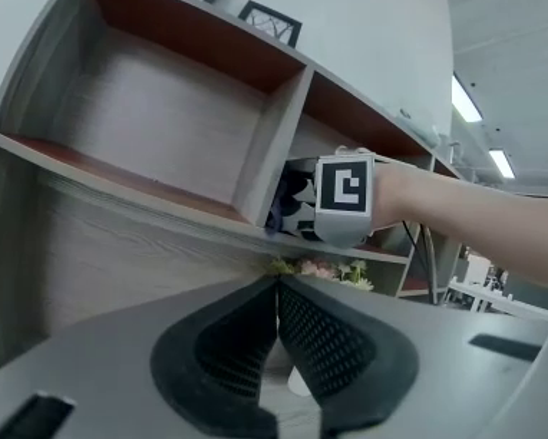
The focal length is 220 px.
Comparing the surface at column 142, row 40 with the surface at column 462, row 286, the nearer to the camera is the surface at column 142, row 40.
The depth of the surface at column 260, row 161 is 27 centimetres.
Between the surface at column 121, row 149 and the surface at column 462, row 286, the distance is 265 centimetres.
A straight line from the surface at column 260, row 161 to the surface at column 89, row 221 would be 27 centimetres long.
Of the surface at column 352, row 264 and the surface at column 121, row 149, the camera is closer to the surface at column 121, row 149.
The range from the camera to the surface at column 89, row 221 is 28 centimetres.
